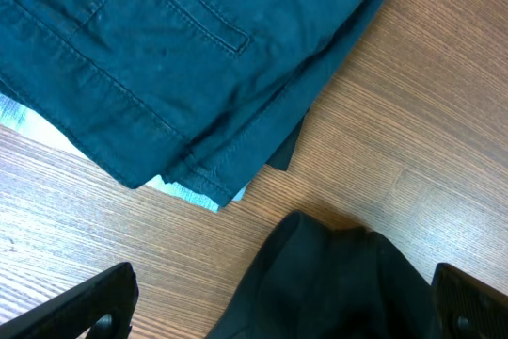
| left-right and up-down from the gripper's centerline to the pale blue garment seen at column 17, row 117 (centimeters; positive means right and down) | (-18.1, -1.5) |
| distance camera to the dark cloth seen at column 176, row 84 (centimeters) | 16.1 |
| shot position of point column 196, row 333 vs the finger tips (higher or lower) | lower |
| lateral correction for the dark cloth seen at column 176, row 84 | left |
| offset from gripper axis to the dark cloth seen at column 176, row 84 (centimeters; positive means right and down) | (-5.8, -4.2) |
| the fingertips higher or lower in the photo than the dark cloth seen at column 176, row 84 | lower |
